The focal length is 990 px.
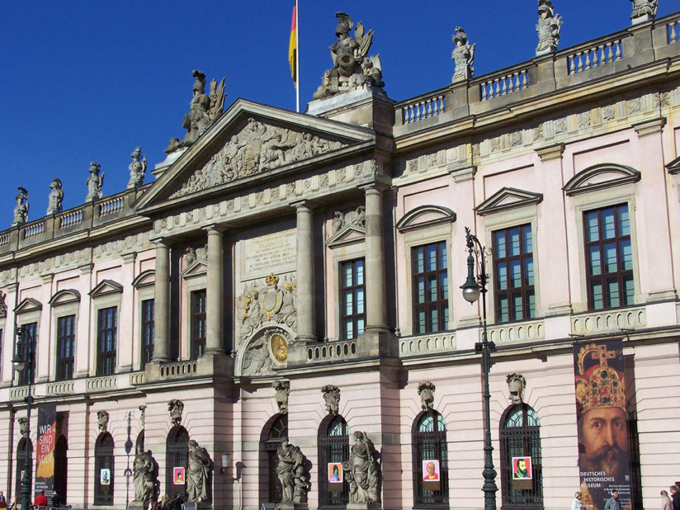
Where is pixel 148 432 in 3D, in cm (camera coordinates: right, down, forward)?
(-733, 679, 3794)

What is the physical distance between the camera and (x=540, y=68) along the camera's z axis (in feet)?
99.4

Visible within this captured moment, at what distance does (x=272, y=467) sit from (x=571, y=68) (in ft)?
56.4

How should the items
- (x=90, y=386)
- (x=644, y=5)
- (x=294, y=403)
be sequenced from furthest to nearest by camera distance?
(x=90, y=386)
(x=294, y=403)
(x=644, y=5)

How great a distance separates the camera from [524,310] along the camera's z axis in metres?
29.8

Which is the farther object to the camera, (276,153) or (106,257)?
(106,257)

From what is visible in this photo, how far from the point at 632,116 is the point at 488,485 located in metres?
11.9

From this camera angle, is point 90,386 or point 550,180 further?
point 90,386

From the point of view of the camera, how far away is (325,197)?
33.9m

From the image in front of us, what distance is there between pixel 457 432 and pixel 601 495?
5.34m

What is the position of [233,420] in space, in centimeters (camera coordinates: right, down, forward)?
(-391, 605, 3620)

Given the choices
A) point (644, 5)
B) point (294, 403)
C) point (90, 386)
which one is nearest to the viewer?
point (644, 5)

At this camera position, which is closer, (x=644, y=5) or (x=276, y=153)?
(x=644, y=5)

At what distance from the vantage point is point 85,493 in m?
41.8

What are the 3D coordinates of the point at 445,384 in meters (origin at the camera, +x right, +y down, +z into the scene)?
(3.26, 4.00, 30.78)

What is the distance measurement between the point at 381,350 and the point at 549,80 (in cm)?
973

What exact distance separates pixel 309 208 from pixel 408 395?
7433mm

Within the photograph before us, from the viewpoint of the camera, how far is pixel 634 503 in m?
26.6

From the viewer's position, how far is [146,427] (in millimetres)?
38097

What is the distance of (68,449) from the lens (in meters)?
43.4

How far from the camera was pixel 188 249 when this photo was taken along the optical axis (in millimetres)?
39240

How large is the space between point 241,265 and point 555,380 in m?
13.8

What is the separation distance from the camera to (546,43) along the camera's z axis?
30394mm
